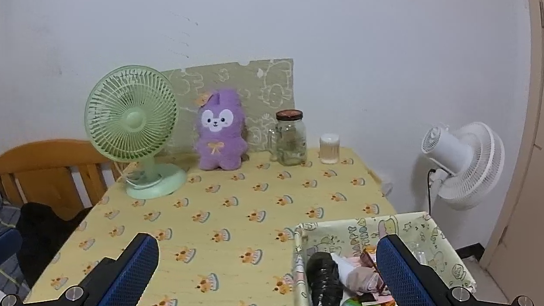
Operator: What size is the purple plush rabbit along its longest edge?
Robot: About 8.9 inches.
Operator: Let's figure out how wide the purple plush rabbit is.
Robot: About 4.8 inches.
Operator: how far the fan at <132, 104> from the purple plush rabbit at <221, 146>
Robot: About 10.8 inches.
